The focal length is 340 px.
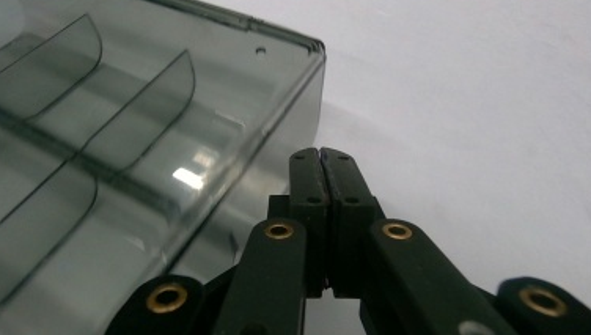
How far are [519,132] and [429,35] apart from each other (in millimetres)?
73

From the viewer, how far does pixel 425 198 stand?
0.426ft

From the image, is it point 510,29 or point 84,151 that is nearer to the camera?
point 84,151

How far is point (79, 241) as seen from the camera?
12.0 cm

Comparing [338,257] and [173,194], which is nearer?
[338,257]

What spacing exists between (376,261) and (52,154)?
0.14m

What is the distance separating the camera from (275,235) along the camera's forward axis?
0.230ft

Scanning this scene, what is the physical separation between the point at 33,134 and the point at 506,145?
0.20m

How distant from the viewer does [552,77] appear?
167mm

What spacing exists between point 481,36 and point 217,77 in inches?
5.63

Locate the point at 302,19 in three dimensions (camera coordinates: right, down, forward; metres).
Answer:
(0.004, -0.085, 0.195)

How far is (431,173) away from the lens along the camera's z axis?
0.14 meters

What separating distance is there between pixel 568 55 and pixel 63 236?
24.5cm

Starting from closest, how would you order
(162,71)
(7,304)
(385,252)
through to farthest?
(385,252) → (7,304) → (162,71)

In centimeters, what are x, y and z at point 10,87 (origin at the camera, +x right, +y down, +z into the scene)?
(-12.4, -3.5, 14.5)

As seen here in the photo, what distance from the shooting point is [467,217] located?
12.6cm

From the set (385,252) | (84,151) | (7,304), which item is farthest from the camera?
(84,151)

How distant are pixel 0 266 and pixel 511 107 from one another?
213 millimetres

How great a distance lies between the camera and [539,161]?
14.0 cm

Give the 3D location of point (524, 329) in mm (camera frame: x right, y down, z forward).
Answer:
(34, 24, 52)

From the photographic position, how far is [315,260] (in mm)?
76

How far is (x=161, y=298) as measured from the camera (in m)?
0.06

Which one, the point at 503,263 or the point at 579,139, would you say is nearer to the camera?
the point at 503,263
